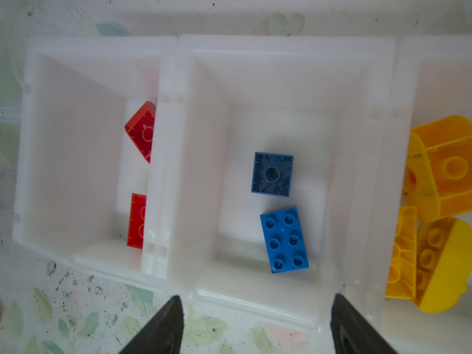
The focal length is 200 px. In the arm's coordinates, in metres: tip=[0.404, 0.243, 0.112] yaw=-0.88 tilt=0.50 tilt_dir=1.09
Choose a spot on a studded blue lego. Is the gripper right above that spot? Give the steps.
Studded blue lego: pixel (281, 223)
Where the gripper would land: (276, 252)
Offset right in the image ≈ 0.004 m
Offset up in the image ≈ 0.022 m
Image right, in the arm's axes = (cos(yaw), sin(yaw)) = (cos(-0.88), sin(-0.88)) = (0.637, -0.771)
Image up, in the arm's axes = (-sin(yaw), cos(yaw)) = (0.771, 0.637)
Move = offset right · image right + offset up · image up = 0.004 · (0.637, -0.771) + 0.022 · (0.771, 0.637) = (0.020, 0.011) m
Goal = tip + move = (0.404, 0.243) + (0.020, 0.011) = (0.424, 0.254) m
Length of the move = √(0.020² + 0.011²) = 0.023 m
Lined up (within 0.02 m)? 0.023 ≥ 0.02, so no
